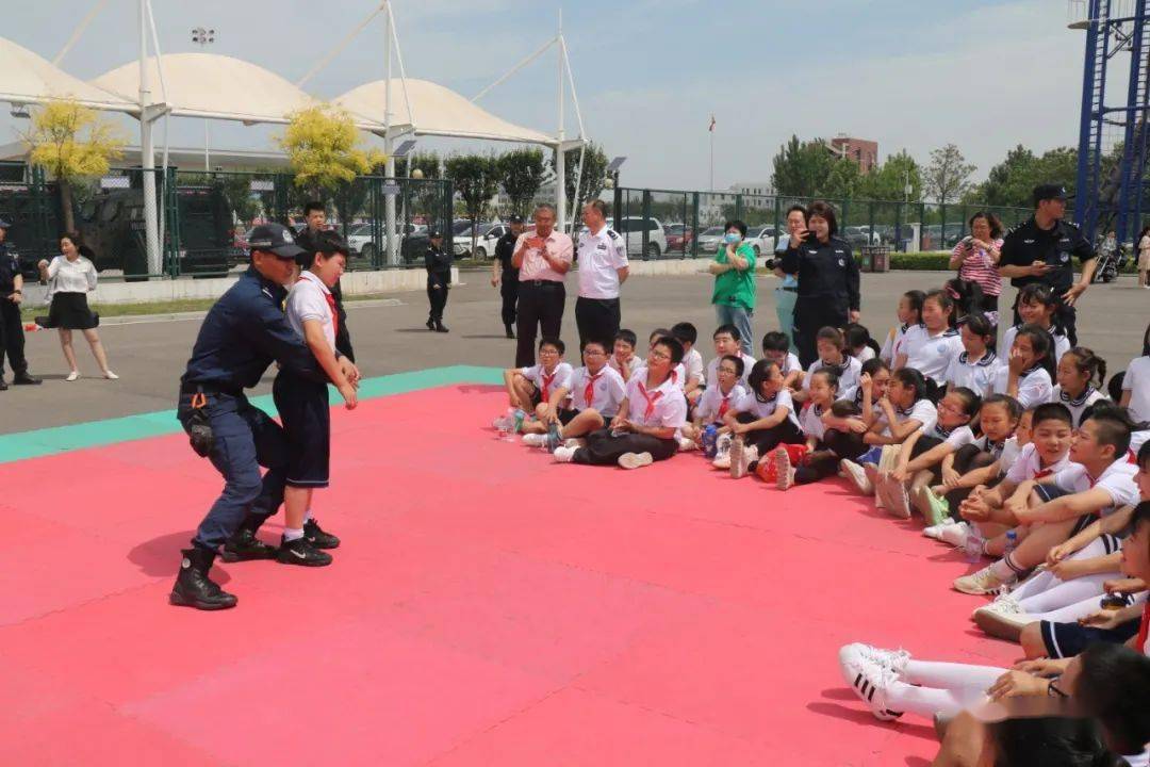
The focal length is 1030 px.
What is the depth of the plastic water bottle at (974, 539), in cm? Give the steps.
Endpoints: (978, 526), (972, 560)
Real size ≈ 19.3 cm
Size in the image = √((978 - 972)² + (560 - 526)²) = 35 px
Distance = focal length × real size / size in the image = 1030 × 19.3 / 35 = 568.0 cm
